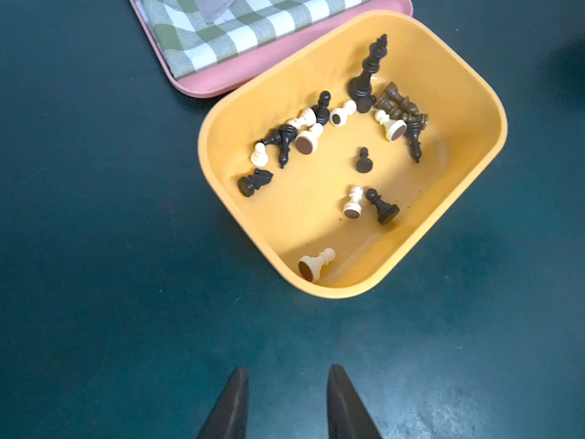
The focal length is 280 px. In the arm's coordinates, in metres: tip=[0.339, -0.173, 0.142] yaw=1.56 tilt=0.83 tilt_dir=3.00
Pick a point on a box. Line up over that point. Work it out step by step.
Box: pixel (455, 126)
Where the gripper would land: (264, 362)
Error right in the picture ≈ 0.180 m
Error up in the picture ≈ 0.197 m
Picture right, in the arm's axes = (cos(yaw), sin(yaw)) = (cos(1.56), sin(1.56)) = (0.011, 1.000)
Picture up, in the arm's axes = (-sin(yaw), cos(yaw)) = (-1.000, 0.011)
Move = error right × picture right + error up × picture up = 0.180 × (0.011, 1.000) + 0.197 × (-1.000, 0.011) = (-0.195, 0.182) m
New position = tip + move = (0.339, -0.173) + (-0.195, 0.182) = (0.144, 0.009) m
Distance to move = √((-0.195)² + 0.182²) = 0.267 m
Lined up already (within 0.02 m)? 0.267 ≥ 0.02, so no
